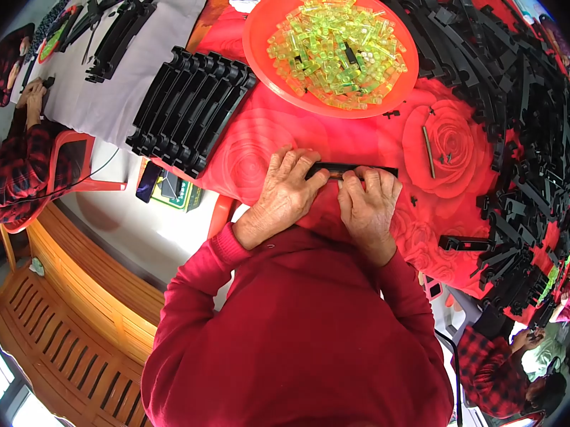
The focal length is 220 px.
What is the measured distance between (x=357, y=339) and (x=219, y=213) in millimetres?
310

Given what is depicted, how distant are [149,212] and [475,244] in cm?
126.0

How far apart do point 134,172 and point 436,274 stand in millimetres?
1248

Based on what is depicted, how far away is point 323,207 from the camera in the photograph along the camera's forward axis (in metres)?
0.35

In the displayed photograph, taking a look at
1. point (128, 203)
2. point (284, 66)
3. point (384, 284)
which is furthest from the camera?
point (128, 203)

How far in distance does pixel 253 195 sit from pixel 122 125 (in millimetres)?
304

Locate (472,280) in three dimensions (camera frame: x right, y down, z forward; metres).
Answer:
(0.504, 0.174, 0.405)

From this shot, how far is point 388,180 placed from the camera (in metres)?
0.28

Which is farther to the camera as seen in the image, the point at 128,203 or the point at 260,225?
the point at 128,203

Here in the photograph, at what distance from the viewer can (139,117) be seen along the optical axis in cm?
29.3

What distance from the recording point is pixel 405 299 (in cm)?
30.4

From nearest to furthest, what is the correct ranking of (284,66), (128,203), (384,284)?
(284,66) → (384,284) → (128,203)

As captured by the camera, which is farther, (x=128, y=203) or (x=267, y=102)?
(x=128, y=203)

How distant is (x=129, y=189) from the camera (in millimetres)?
918

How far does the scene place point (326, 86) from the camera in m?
0.28

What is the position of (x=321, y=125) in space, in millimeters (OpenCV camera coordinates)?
(57, -138, 322)

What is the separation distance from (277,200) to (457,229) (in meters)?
0.41

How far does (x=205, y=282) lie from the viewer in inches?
12.09

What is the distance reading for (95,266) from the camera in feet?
2.46

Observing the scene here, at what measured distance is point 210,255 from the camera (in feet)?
1.02

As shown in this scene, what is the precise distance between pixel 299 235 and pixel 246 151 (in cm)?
17.2

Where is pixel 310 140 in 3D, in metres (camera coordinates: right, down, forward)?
(0.040, -0.114, 0.331)
